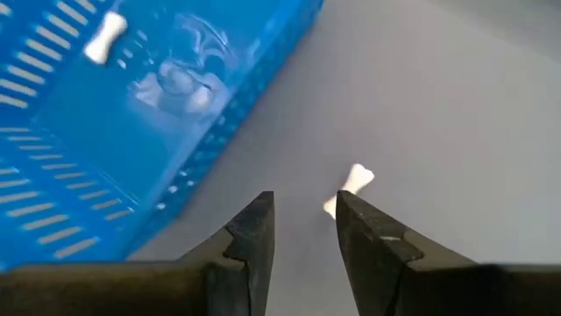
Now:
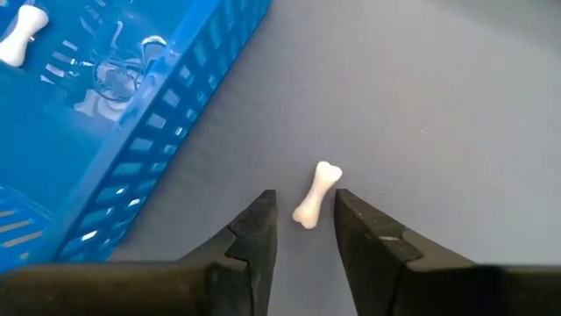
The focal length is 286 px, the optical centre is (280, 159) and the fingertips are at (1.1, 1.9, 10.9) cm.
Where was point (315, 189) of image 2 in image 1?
[348, 186]
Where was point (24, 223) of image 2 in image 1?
[115, 202]
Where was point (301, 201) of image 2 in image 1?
[331, 196]
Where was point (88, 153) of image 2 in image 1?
[159, 143]
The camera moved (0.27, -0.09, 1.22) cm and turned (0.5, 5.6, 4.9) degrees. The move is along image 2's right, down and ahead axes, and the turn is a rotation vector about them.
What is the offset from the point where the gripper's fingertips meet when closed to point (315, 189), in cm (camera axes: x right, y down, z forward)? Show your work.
Same point in image 1: (348, 186)
Lens distortion: small
Corrected for the turn = (348, 186) rotated by (-0.5, -5.6, -4.9) degrees = (321, 183)
Shift in x = 321 - 315 = 6 px, too small to triangulate
Depth by eye ≈ 9.9 cm
Right of the camera = (x - centre x) × depth / focal length = (315 - 280) × 9.9 / 286 = 1.2 cm
Down from the camera = (y - centre y) × depth / focal length = (189 - 159) × 9.9 / 286 = 1.0 cm
From the fingertips = (right, down, depth) - fingertips = (1.2, 1.0, 9.9) - (1.1, 1.9, 10.9) = (0.1, -0.9, -1.0) cm
Between the fingers? maybe
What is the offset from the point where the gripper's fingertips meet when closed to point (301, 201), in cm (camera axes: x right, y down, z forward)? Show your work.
Same point in image 1: (331, 196)
Lens distortion: small
Corrected for the turn = (331, 196) rotated by (-0.5, -5.6, -4.9) degrees = (306, 195)
Shift in y = 195 - 201 = -6 px, too small to triangulate
Depth by eye ≈ 10.0 cm
Right of the camera = (x - centre x) × depth / focal length = (301 - 280) × 10.0 / 286 = 0.7 cm
Down from the camera = (y - centre y) × depth / focal length = (201 - 159) × 10.0 / 286 = 1.5 cm
From the fingertips = (right, down, depth) - fingertips = (0.7, 1.5, 10.0) - (1.1, 1.9, 10.9) = (-0.4, -0.4, -0.9) cm
Between the fingers? yes
